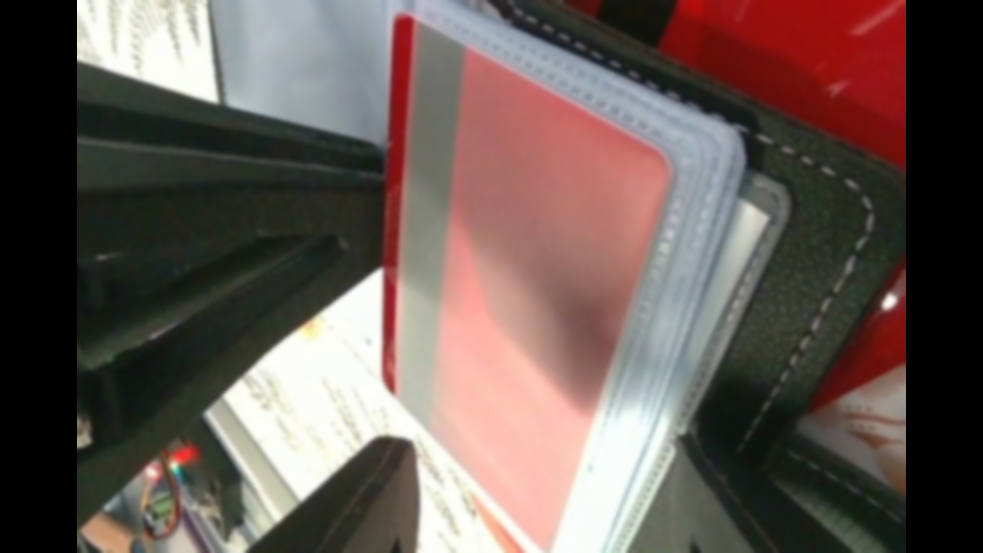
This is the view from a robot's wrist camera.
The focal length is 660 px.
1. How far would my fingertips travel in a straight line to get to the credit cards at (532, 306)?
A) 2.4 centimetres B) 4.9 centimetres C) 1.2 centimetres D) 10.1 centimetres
A)
